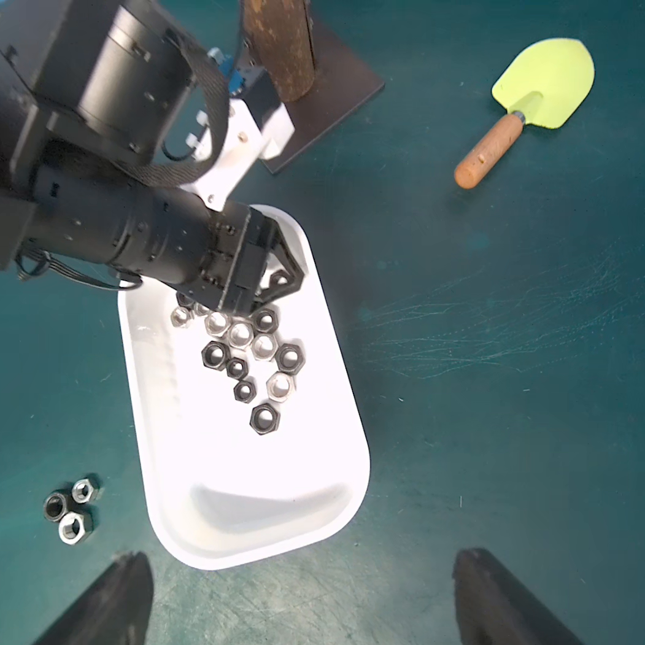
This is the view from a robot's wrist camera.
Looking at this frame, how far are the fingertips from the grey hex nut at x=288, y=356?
about 28.4cm
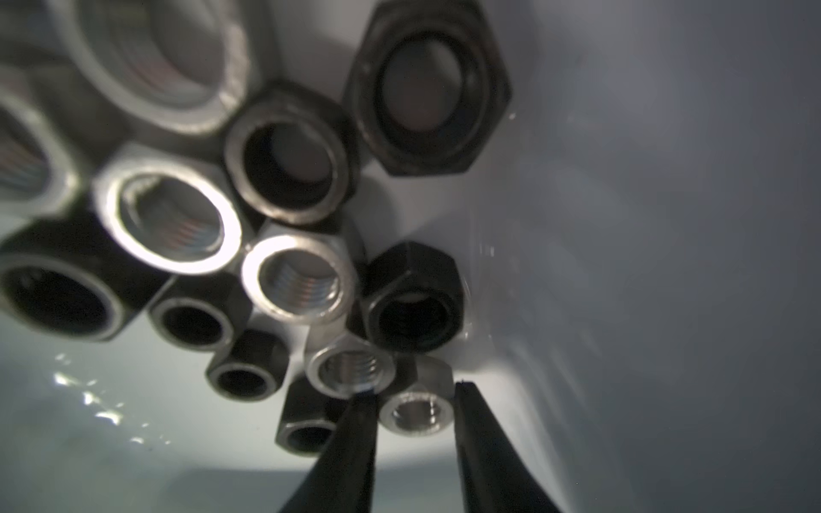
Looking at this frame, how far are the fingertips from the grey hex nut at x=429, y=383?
about 1.7cm
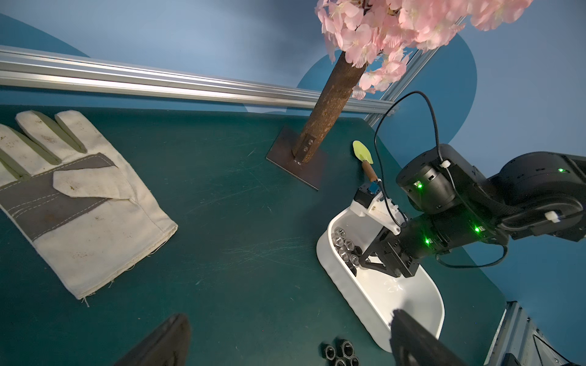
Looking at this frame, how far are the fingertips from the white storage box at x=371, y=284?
about 36.0cm
